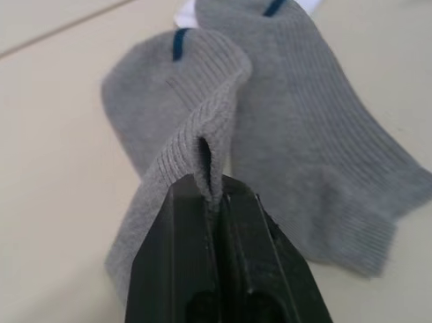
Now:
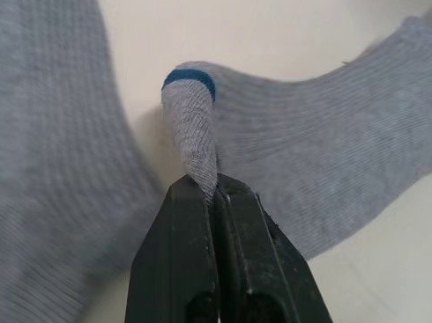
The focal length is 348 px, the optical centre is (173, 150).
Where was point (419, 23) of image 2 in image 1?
out of view
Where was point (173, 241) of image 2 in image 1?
on the gripper
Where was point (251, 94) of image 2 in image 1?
out of view
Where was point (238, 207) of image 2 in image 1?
on the gripper
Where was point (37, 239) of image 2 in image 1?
[355, 186]
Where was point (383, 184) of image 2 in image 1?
out of view
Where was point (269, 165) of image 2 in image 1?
out of view
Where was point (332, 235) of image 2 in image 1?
out of view
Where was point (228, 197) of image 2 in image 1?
on the gripper
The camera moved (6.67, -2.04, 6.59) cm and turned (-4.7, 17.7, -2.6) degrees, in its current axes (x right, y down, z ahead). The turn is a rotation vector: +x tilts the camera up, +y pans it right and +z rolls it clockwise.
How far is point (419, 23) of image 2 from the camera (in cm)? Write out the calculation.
In image 1: out of view, so can't triangulate
Estimated depth: about 19.2 cm
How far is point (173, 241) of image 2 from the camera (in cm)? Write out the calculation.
In image 1: it moves with the camera, so can't triangulate
Estimated depth: about 6.3 cm
